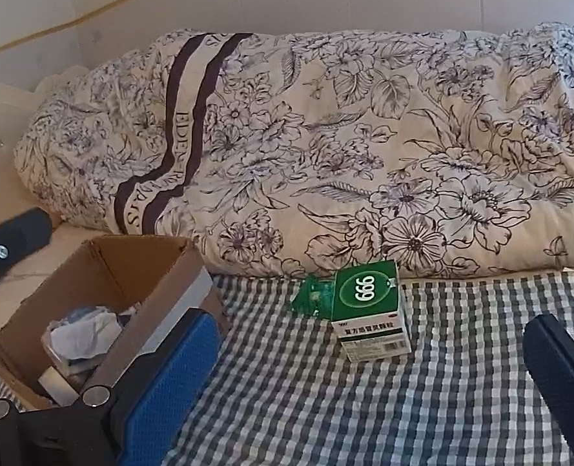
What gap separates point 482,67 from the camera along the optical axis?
2.048ft

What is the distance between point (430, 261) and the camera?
20.19 inches

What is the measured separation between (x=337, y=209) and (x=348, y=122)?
23.8 centimetres

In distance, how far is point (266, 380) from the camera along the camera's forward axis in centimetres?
47.5

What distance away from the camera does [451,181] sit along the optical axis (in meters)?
0.547

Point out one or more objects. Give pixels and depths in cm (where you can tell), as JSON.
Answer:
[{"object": "rolled floral duvet", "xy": [373, 157], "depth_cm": 66.0}, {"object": "checked cloth", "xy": [373, 447], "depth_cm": 35.7}, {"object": "green foil packet", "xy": [315, 296], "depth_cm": 55.1}, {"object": "open cardboard box", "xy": [115, 305]}]

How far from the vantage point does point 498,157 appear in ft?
1.793

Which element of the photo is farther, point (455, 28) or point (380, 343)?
point (455, 28)

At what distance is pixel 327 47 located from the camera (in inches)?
32.91

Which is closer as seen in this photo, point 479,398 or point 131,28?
point 479,398

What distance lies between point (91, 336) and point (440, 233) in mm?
488

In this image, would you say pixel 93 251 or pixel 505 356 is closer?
pixel 505 356

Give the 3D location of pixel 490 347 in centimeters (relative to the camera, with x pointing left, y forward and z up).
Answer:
(-22.9, 40.6, -13.8)

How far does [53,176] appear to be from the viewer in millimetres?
906

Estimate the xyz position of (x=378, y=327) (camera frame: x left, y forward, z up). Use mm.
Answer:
(-97, 422, -105)

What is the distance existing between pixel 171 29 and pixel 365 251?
4.307 feet

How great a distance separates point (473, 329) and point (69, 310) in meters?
0.568

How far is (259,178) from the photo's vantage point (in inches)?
29.27
